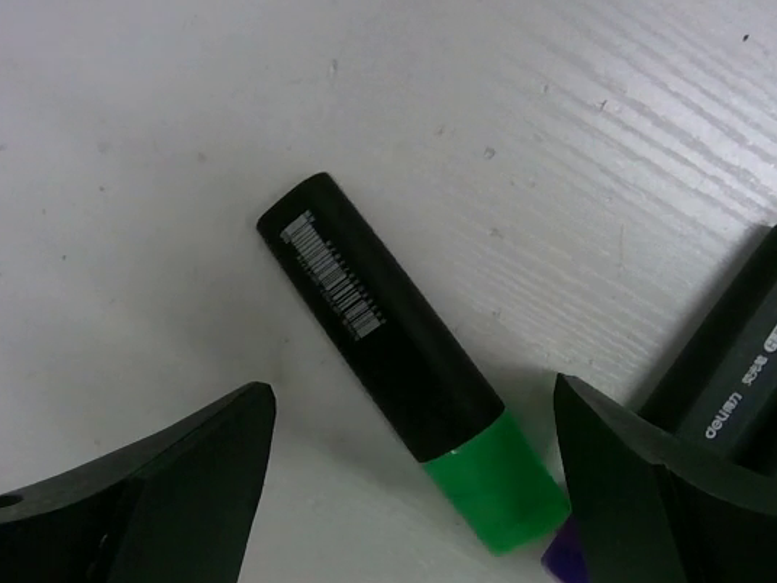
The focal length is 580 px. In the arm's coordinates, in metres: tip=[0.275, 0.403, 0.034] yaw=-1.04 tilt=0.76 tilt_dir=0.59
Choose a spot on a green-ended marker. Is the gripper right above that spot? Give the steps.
Green-ended marker: pixel (422, 379)
Going straight down, the gripper lands at: (413, 391)
Offset right in the picture ~ 0.004 m
Offset up in the picture ~ 0.006 m
Picture right, in the arm's axes = (cos(yaw), sin(yaw)) = (cos(-1.04), sin(-1.04)) = (0.506, -0.862)
Picture up, in the arm's axes = (-sin(yaw), cos(yaw)) = (0.862, 0.506)
Move = offset right * picture right + offset up * picture up = 0.004 * (0.506, -0.862) + 0.006 * (0.862, 0.506) = (0.007, 0.000) m
New position = tip + move = (0.275, 0.403) + (0.007, 0.000) = (0.282, 0.403) m
Distance to move = sqrt(0.007**2 + 0.000**2) = 0.007 m
Lined up (within 0.02 m)? 0.007 < 0.02, so yes
